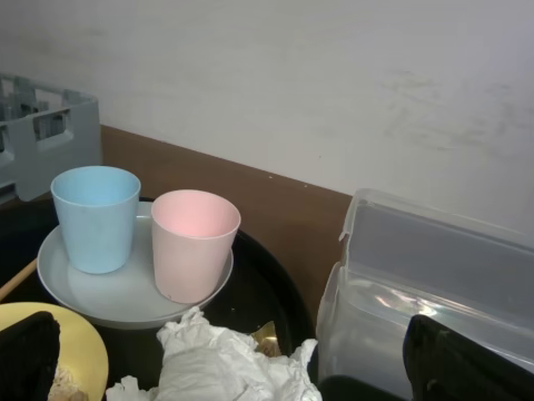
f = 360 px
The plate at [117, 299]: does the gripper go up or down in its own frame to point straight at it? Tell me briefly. It's down.
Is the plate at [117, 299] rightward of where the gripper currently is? no
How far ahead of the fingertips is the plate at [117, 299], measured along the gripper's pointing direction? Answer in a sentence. In the gripper's forward direction, the gap from the tips to the plate at [117, 299] measures 0.187 metres.
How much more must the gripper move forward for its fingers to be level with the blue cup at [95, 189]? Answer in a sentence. In the gripper's forward direction, the gap from the tips to the blue cup at [95, 189] measures 0.252 metres.
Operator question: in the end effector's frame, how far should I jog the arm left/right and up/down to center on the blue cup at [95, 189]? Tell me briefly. Move 0.133 metres left and 0.067 metres down.
